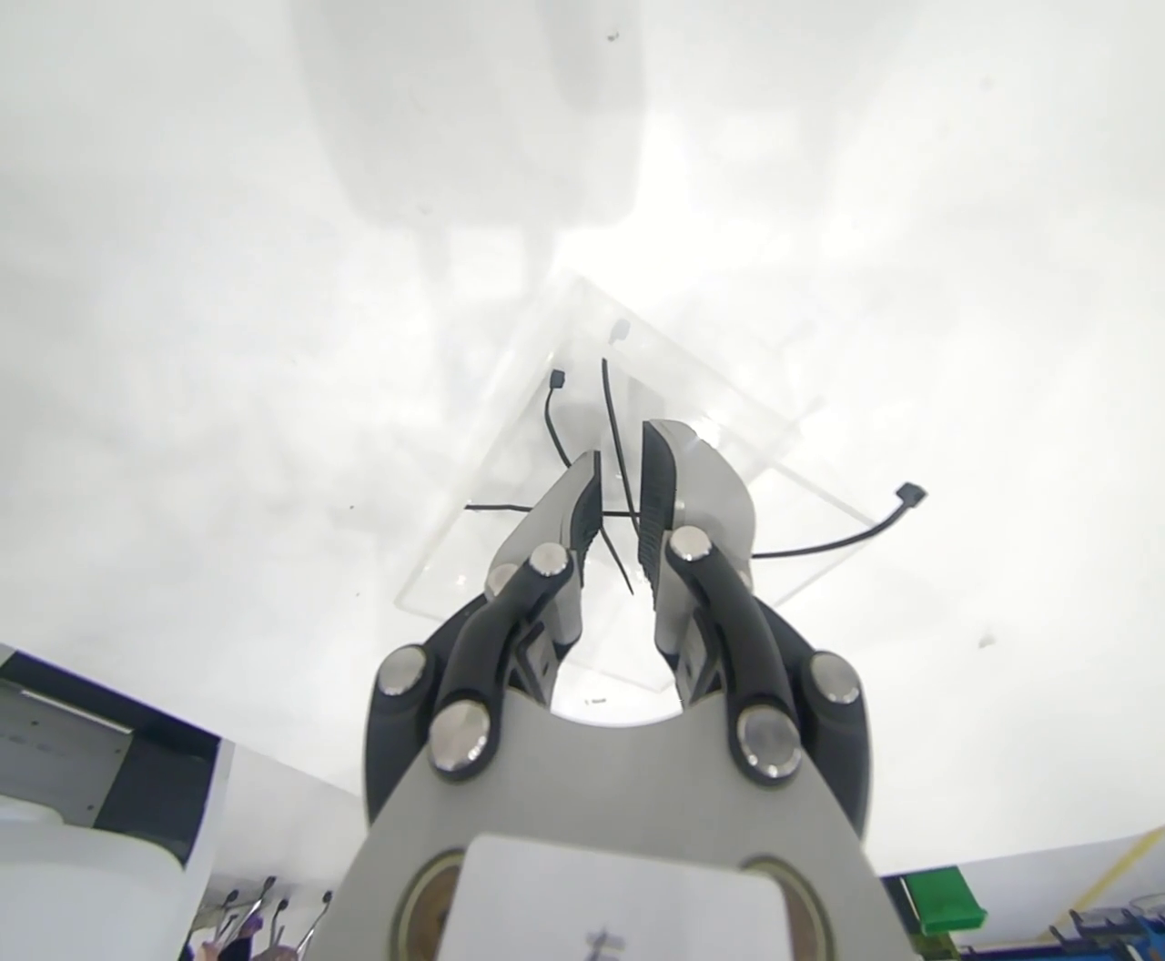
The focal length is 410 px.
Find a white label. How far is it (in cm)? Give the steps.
Position in the image: (528, 899)
Opposite edges: (454, 897), (783, 897)
Apparent span = 783 - 454 = 329 px
Real span ~ 3.4 cm
Depth = focal length * real span / apparent span = 410 * 3.4 / 329 = 4.2 cm
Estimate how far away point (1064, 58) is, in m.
0.089
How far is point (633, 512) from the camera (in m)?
0.151
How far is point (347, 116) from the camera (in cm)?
8.9
